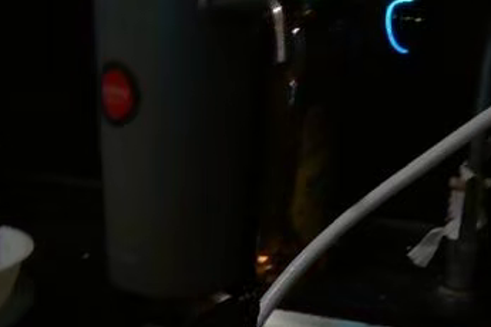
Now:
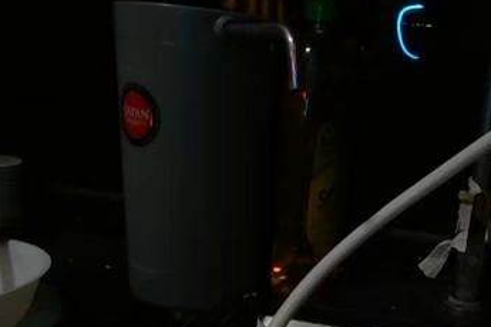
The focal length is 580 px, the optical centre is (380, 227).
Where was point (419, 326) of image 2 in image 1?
[409, 316]
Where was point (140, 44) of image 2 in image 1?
[120, 19]
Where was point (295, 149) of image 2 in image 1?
[282, 133]
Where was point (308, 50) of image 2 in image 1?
[296, 30]
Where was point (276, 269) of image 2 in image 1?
[262, 258]
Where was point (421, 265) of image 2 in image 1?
[411, 253]
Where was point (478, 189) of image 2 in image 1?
[471, 174]
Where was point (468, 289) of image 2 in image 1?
[460, 277]
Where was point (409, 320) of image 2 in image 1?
[398, 310]
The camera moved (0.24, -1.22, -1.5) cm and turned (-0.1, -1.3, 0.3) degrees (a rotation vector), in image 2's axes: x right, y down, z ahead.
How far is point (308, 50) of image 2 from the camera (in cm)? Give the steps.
In image 1: (296, 30)
Lens distortion: small
Corrected for the turn = (296, 30) rotated by (0.1, 1.3, -0.3) degrees = (308, 30)
Shift in y = 30 - 50 = -20 px
Pixels from centre = 30 - 227 = -197 px
Depth = (focal length * move down - pixels from centre * move ahead) / shift = (580 * (-1.22) - (-197) * (-1.5)) / (-20) = (-707.6 - 295.5) / (-20) = -1003.1 / (-20) = 50.2 cm
